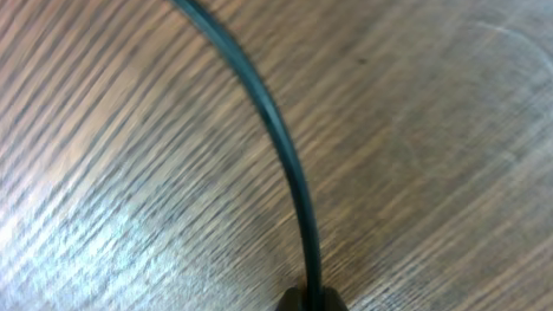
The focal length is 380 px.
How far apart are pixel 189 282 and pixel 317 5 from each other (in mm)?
74

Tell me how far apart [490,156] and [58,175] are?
10.4 cm

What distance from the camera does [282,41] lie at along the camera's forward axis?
0.284 ft

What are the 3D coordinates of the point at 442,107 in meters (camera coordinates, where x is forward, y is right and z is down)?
(0.085, 0.038, -0.011)

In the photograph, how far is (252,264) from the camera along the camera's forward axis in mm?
97

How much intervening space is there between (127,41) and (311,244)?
6.4 centimetres

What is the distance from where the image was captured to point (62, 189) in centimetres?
9.8

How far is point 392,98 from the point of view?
3.39 inches

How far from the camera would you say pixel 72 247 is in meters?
0.101

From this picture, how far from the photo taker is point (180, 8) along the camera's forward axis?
0.088m

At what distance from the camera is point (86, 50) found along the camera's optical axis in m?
0.092

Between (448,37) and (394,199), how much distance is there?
0.128 feet

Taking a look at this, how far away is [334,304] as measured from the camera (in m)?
0.079

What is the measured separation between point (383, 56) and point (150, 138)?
0.188 feet

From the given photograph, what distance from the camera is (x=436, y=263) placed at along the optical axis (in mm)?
91

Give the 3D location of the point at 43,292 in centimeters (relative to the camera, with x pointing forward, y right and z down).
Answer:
(10.4, -6.0, 3.6)

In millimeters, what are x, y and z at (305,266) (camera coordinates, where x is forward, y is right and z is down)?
(95, 7, 28)

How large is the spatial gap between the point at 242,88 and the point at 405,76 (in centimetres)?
3.7
